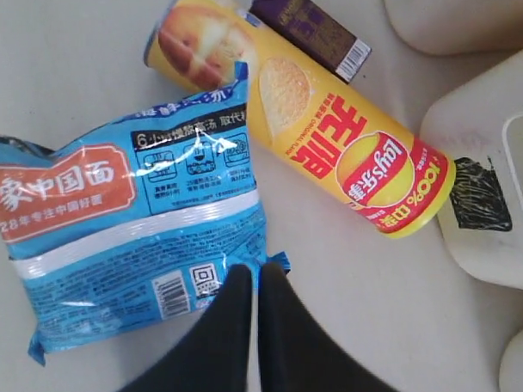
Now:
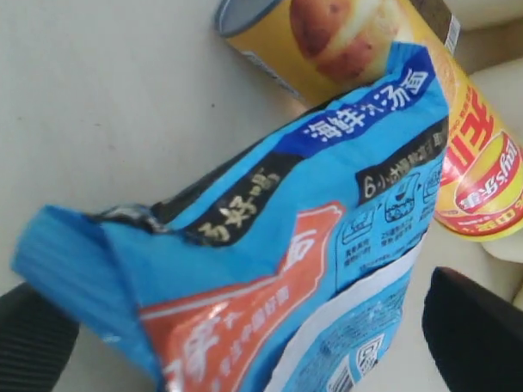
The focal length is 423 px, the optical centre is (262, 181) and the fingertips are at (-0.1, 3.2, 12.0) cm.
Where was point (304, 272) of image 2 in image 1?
[114, 191]
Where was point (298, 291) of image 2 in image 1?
[111, 202]
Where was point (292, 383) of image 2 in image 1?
[106, 258]
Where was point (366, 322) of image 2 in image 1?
[189, 247]
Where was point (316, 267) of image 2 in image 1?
[127, 191]
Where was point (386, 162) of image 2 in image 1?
[169, 129]
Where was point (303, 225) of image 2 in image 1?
[92, 156]
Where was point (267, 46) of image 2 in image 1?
[160, 68]
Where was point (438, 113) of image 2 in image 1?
[234, 104]
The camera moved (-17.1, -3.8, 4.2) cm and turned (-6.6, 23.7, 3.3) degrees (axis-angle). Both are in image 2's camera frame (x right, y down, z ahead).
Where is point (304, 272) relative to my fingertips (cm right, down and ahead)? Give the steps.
Same point in image 1: (114, 191)
Lens distortion: small
With the camera's turn undone = (114, 191) rotated by (6.6, -23.7, -3.3) degrees = (-134, 154)
Disparity in x = -134 − 304 = -438 px
Pixels from centre = -134 − 262 = -396 px
Depth = (focal length × move right − pixels from centre × move ahead) ÷ disparity = (423 × (-17.1) − (-396) × 4.2) ÷ (-438) = (-7233.3 − (-1663.2)) ÷ (-438) = -5570.1 ÷ (-438) = 12.7 cm
Right of the camera = (x − centre x) × depth ÷ focal length = (304 − 262) × 12.7 ÷ 423 = 1.3 cm
Down from the camera = (y − centre y) × depth ÷ focal length = (272 − 181) × 12.7 ÷ 423 = 2.7 cm
Offset = (right, down, depth) − fingertips = (1.3, 2.7, 12.7) − (-0.1, 3.2, 12.0) = (1.4, -0.5, 0.7) cm
Between the fingers? maybe
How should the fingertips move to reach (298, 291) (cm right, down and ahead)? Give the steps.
Same point in image 1: (111, 202)
Lens distortion: small
With the camera's turn undone = (111, 202) rotated by (6.6, -23.7, -3.3) degrees = (-137, 169)
Disparity in x = -137 − 298 = -435 px
Pixels from centre = -137 − 262 = -399 px
Depth = (focal length × move right − pixels from centre × move ahead) ÷ disparity = (423 × (-17.1) − (-399) × 4.2) ÷ (-435) = (-7233.3 − (-1675.8)) ÷ (-435) = -5557.5 ÷ (-435) = 12.8 cm
Right of the camera = (x − centre x) × depth ÷ focal length = (298 − 262) × 12.8 ÷ 423 = 1.1 cm
Down from the camera = (y − centre y) × depth ÷ focal length = (291 − 181) × 12.8 ÷ 423 = 3.3 cm
Offset = (right, down, depth) − fingertips = (1.1, 3.3, 12.8) − (-0.1, 3.2, 12.0) = (1.2, 0.1, 0.8) cm
Between the fingers? maybe
